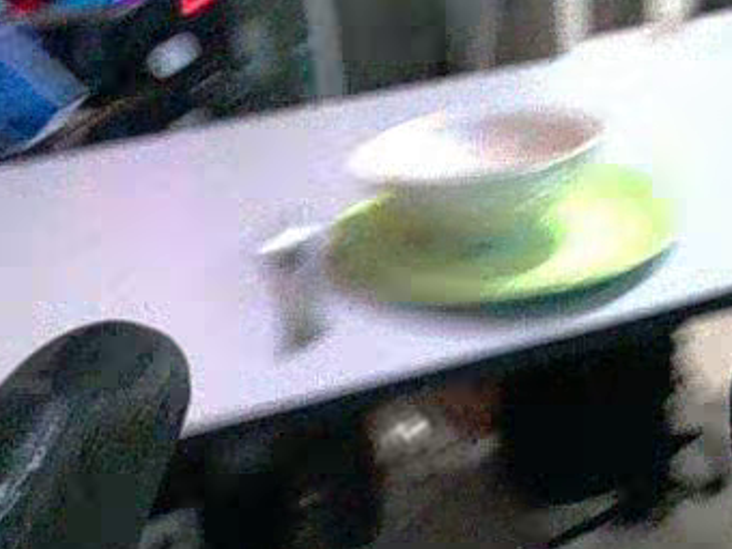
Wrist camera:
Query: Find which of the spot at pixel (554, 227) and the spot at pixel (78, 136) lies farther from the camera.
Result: spot at pixel (78, 136)
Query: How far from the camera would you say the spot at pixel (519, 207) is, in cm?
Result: 50.7
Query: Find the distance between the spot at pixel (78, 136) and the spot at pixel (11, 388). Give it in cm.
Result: 110.4
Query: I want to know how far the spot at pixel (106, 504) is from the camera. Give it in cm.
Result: 8.0
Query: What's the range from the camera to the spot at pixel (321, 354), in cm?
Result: 45.5
